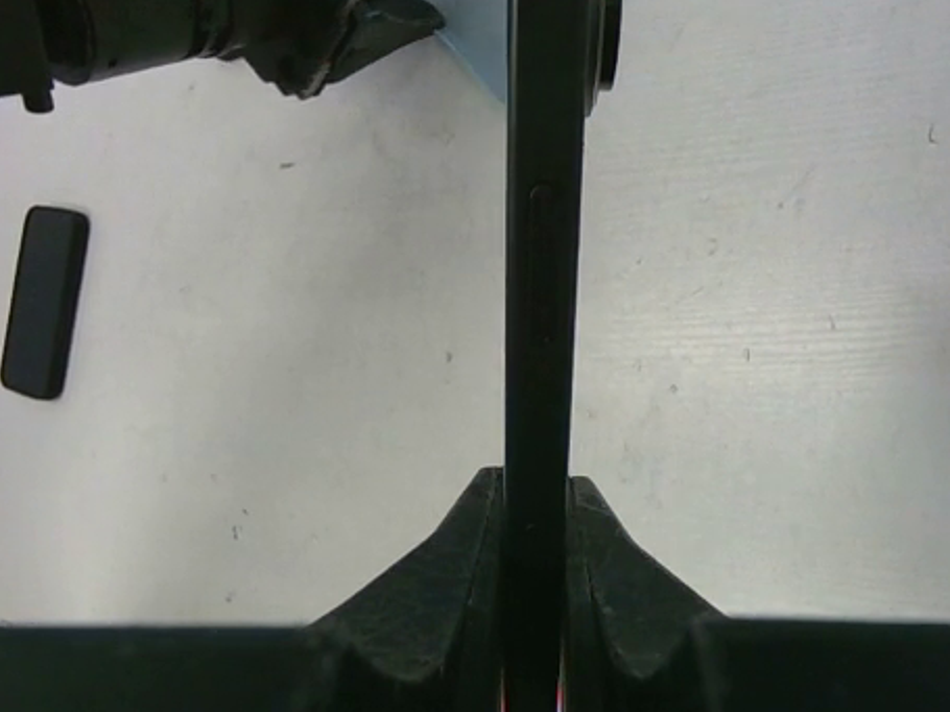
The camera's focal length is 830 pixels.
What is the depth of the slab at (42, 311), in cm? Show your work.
Real size ≈ 14.9 cm
Endpoints: (29, 396), (60, 208)
Apparent size = √((60 - 29)² + (396 - 208)²) = 191 px
Depth = focal length · real size / apparent size = 830 · 14.9 / 191 = 64.7 cm
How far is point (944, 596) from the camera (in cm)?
32.0
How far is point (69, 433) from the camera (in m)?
0.63
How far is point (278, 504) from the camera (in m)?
0.51
